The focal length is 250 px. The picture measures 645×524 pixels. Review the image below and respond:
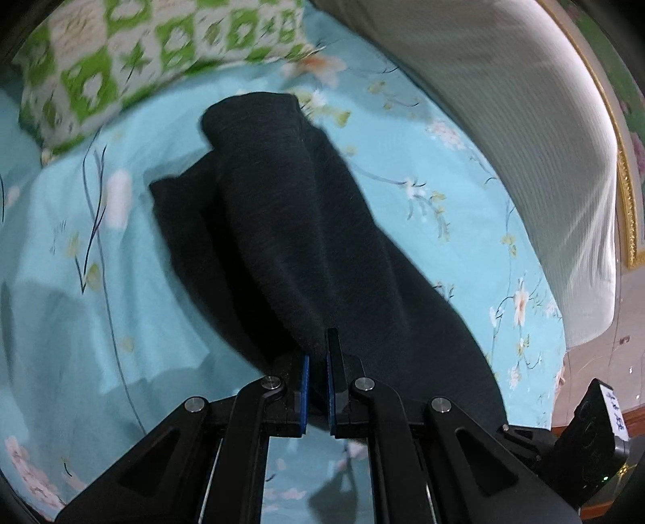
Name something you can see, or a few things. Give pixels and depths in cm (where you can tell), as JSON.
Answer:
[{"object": "green-and-white patterned pillow", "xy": [121, 64]}, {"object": "light blue floral bedsheet", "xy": [100, 250]}, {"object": "white ribbed blanket", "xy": [503, 120], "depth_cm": 29.2}, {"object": "dark charcoal pants", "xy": [290, 225], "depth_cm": 11.9}]

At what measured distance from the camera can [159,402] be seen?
4.16 inches

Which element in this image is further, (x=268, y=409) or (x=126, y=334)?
(x=126, y=334)

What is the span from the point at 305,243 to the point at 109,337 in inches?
4.84

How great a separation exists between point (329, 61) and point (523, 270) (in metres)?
0.544

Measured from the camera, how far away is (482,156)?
353mm

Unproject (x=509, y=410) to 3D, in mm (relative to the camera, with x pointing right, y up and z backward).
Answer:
(380, -276, -324)

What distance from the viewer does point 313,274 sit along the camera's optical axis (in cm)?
12.5

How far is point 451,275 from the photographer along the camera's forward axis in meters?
0.283

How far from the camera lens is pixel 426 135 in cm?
30.7

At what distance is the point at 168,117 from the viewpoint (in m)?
0.140

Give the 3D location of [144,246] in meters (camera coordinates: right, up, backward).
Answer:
(-0.105, 0.015, -0.124)

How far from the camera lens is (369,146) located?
25.8 centimetres

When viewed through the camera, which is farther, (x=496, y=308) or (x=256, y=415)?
(x=496, y=308)

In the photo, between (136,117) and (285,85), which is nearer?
(136,117)

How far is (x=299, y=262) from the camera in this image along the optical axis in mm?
121

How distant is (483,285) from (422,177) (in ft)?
0.631

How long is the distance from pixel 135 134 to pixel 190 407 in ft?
0.588
